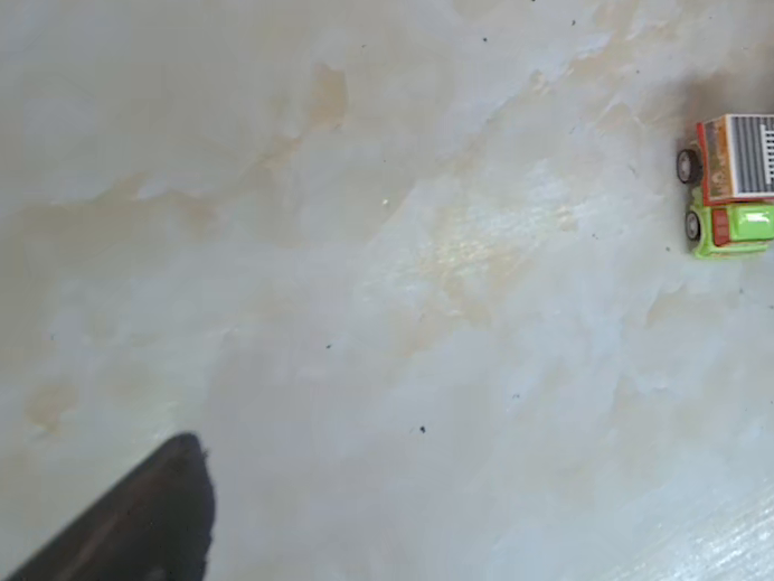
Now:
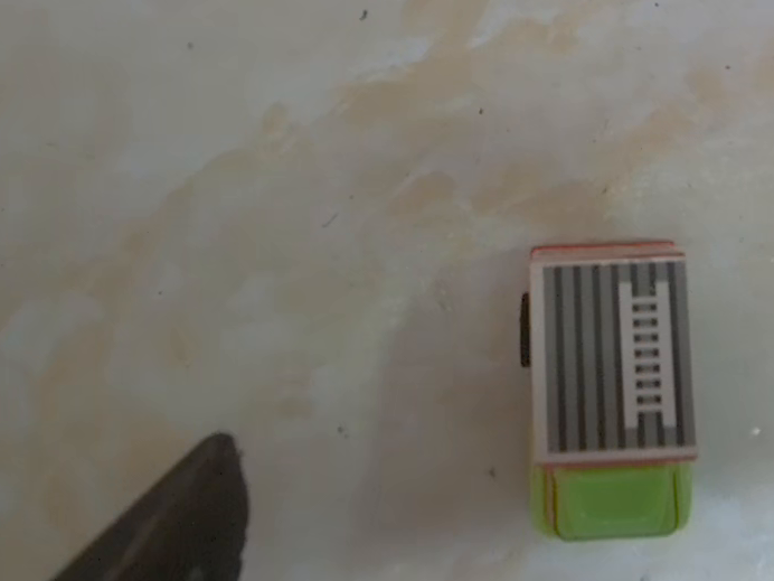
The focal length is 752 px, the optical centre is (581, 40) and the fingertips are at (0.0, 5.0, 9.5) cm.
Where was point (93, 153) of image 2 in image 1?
[441, 100]
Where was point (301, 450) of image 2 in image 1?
[576, 248]
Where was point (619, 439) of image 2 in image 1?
[764, 188]
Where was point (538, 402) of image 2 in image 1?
[732, 172]
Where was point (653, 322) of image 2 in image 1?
out of view
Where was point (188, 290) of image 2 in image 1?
[505, 170]
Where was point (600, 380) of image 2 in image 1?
[755, 164]
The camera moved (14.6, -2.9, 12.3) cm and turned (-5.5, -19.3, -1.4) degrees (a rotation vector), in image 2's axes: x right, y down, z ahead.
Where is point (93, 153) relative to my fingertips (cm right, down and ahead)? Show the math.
Same point in image 1: (441, 100)
Lens distortion: small
With the camera's turn undone = (441, 100) rotated by (5.5, 19.3, 1.4) degrees = (696, 27)
Parallax in x = 696 - 93 = 603 px
Pixels from centre = 696 - 581 = 115 px
Depth = (focal length * move right - pixels from centre * move ahead) / parallax = (752 * 14.6 - 115 * 12.3) / 603 = (10979.2 - 1414.5) / 603 = 9564.7 / 603 = 15.9 cm
Right of the camera = (x - centre x) * depth / focal length = (93 - 581) * 15.9 / 752 = -10.3 cm
Down from the camera = (y - centre y) * depth / focal length = (153 - 40) * 15.9 / 752 = 2.4 cm
From the fingertips = (right, down, depth) - fingertips = (-10.3, 2.4, 15.9) - (0.0, 5.0, 9.5) = (-10.3, -2.6, 6.4) cm
Between the fingers? no
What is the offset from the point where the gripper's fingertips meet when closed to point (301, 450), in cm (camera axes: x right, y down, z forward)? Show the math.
Same point in image 1: (576, 248)
Lens distortion: small
With the camera's turn undone = (576, 248) rotated by (5.5, 19.3, 1.4) degrees = (832, 184)
Parallax in x = 832 - 301 = 531 px
Pixels from centre = 832 - 581 = 251 px
Depth = (focal length * move right - pixels from centre * move ahead) / parallax = (752 * 14.6 - 251 * 12.3) / 531 = (10979.2 - 3087.3) / 531 = 7891.9 / 531 = 14.9 cm
Right of the camera ~ -5.5 cm
Down from the camera ~ 7.6 cm
From the fingertips = (right, down, depth) - fingertips = (-5.5, 7.6, 14.9) - (0.0, 5.0, 9.5) = (-5.5, 2.6, 5.4) cm
Between the fingers? no
